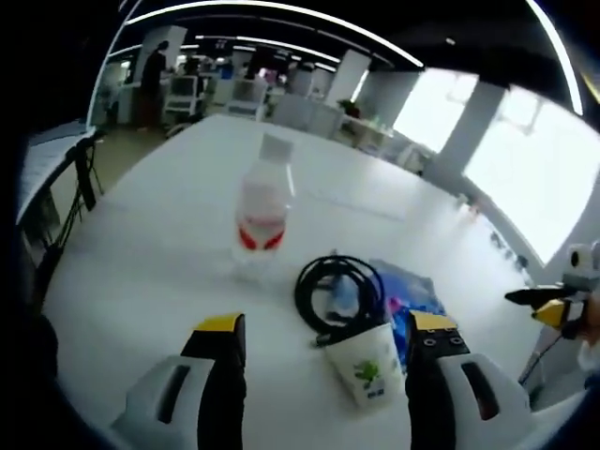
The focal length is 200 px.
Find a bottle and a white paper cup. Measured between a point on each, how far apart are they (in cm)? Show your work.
Bottle: at (267, 187), depth ≈ 16.3 cm
White paper cup: at (366, 360), depth ≈ 15.4 cm
Gap in the image plane ≈ 18.0 cm
Depth gap = 16.3 - 15.4 = 0.9 cm
Straight-line distance = √(gap in the image plane² + depth gap²) = √(18.0² + 0.9²) = 18.0 cm
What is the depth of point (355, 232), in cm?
40.9
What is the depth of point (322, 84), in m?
4.655
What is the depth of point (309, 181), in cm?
50.9
